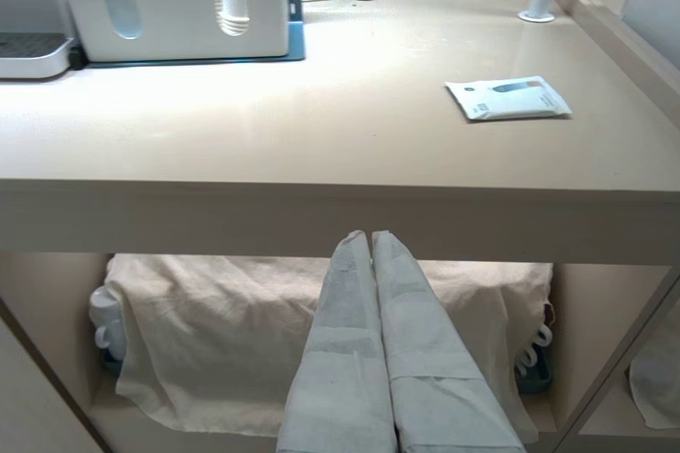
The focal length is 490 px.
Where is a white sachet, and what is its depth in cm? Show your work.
Location: (510, 98)
Edges: (458, 102), (559, 95)
Apparent span = √((559 - 458)² + (102 - 95)²) = 101 px
Physical span ≈ 12.2 cm
Distance = focal length · physical span / apparent span = 490 · 12.2 / 101 = 59.2 cm
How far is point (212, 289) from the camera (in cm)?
80.6
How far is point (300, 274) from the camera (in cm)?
81.0
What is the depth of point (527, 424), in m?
0.81
